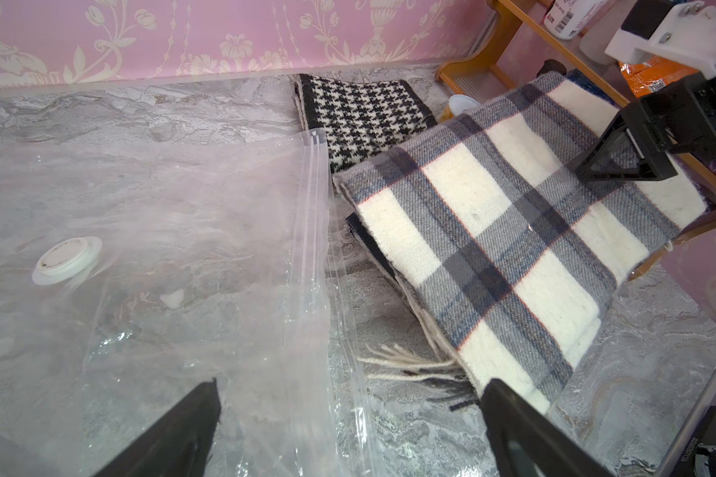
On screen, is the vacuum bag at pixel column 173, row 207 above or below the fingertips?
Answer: Above
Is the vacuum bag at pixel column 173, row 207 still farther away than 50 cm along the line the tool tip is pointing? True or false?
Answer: False
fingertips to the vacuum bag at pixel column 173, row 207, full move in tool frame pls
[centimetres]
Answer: 21.0 left, 3.0 down, 24.2 forward
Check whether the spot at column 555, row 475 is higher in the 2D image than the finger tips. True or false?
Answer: False
